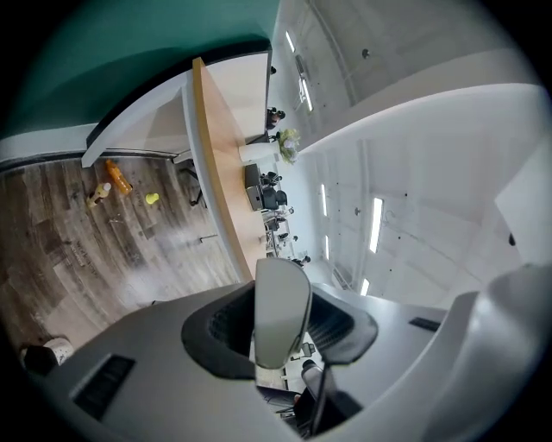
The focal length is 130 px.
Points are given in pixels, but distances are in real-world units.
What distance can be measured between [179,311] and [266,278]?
55mm

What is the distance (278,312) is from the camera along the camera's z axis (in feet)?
0.235

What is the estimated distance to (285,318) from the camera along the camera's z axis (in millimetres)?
69

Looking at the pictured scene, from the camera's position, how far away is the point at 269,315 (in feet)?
0.232

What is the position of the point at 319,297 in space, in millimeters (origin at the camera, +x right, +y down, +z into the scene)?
(27, 47, 72)

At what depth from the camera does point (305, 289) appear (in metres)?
0.077

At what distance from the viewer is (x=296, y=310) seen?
7.1cm

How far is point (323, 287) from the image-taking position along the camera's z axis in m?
0.081

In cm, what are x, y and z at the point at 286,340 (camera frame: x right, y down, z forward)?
(0.6, 7.3, 6.3)

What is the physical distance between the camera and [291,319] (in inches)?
2.70

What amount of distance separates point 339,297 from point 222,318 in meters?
0.068

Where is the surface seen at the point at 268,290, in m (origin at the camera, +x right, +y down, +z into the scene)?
(-0.005, 0.045, 0.078)

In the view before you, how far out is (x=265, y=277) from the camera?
82mm

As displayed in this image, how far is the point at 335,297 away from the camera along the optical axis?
0.067 m
